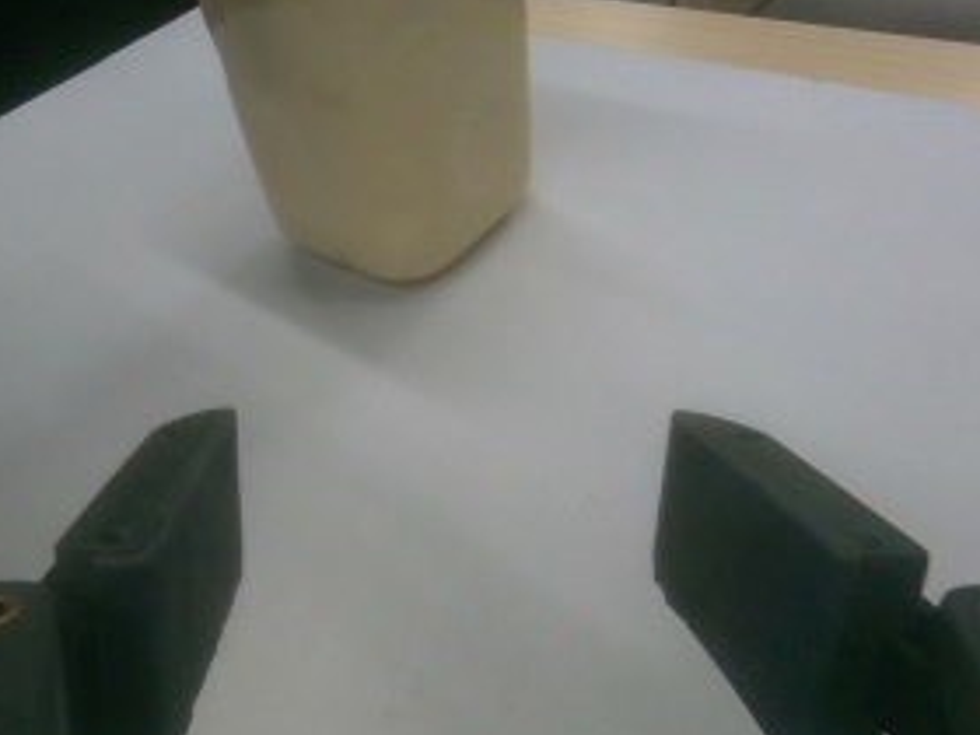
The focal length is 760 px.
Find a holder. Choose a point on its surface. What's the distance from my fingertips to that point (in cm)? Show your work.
Where the fingertips would meet: at (440, 453), depth: about 11.2 cm
Holder: at (383, 124), depth: about 22.6 cm
Ahead = object depth - fingertip depth = 22.6 - 11.2 = 11.4 cm
Right of the fingertips: about -0.8 cm
Down from the fingertips: about -9.1 cm
Total distance = sqrt(ahead^2 + right^2 + down^2) = sqrt(11.4^2 + (-0.8)^2 + (-9.1)^2) = 14.6 cm
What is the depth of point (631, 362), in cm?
23.6
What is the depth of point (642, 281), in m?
0.26
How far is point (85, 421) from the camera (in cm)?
26.4
